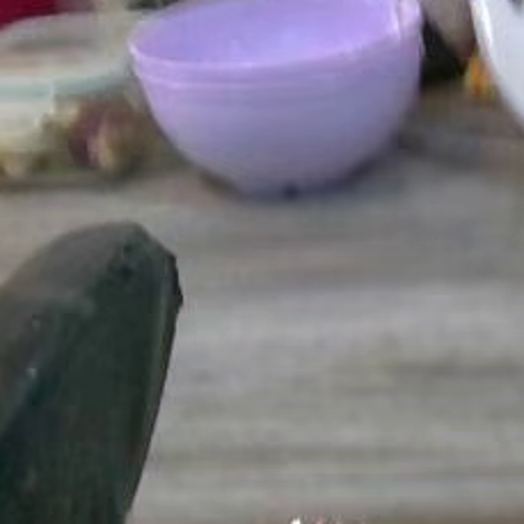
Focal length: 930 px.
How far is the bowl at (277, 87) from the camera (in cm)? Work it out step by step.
Physical size ~ 12.8 cm
Opposite edges: (150, 105), (419, 69)
Apparent size = sqrt((419 - 150)**2 + (105 - 69)**2) = 271 px
Distance from the camera = focal length * physical size / apparent size = 930 * 12.8 / 271 = 43.9 cm
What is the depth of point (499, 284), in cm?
35.9
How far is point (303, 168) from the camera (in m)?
0.438
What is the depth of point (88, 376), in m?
0.075
